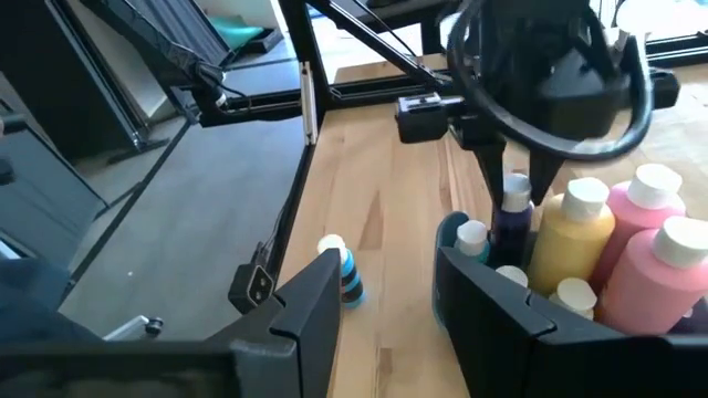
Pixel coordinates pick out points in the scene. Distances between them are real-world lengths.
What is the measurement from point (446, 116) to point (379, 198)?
0.292 metres

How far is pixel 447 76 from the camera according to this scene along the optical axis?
67.1cm

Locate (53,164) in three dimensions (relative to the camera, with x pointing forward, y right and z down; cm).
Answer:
(184.3, -159.8, -18.2)

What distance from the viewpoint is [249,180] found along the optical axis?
6.603ft

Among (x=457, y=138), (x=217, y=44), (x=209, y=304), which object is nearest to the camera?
(x=457, y=138)

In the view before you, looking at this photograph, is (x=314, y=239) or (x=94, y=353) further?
(x=314, y=239)

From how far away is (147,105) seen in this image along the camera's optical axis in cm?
283.8

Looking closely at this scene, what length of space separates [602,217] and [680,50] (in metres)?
0.574

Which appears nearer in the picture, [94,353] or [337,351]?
[94,353]

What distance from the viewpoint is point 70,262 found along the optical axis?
1804 mm

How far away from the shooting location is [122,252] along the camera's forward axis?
1801 mm

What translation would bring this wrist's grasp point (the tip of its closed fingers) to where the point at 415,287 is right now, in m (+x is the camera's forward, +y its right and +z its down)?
(0.306, 0.052, 0.084)

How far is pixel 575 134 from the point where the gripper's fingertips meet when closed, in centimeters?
14.4

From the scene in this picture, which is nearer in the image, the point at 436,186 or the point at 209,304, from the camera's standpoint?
the point at 436,186

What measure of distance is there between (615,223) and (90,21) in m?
3.082

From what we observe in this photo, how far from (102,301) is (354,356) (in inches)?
67.36

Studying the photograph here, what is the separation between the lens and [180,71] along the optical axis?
665 mm

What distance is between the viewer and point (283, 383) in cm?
5.0

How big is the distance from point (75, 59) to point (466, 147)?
9.117 ft

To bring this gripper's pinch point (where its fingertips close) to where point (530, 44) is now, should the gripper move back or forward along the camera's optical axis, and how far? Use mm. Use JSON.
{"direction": "forward", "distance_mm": 95}

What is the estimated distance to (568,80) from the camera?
18.4 cm

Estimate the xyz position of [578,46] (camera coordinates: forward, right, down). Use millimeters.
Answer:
(194, 118, -83)

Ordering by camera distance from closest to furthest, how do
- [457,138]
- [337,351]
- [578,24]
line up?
[578,24], [457,138], [337,351]

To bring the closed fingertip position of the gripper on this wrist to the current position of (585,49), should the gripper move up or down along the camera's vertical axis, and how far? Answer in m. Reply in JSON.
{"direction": "up", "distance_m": 0.099}

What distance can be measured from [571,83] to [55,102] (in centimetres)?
306.6

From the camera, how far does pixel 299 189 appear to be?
1.896ft

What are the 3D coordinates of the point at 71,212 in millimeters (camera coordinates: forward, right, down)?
(1885, -1540, 73)
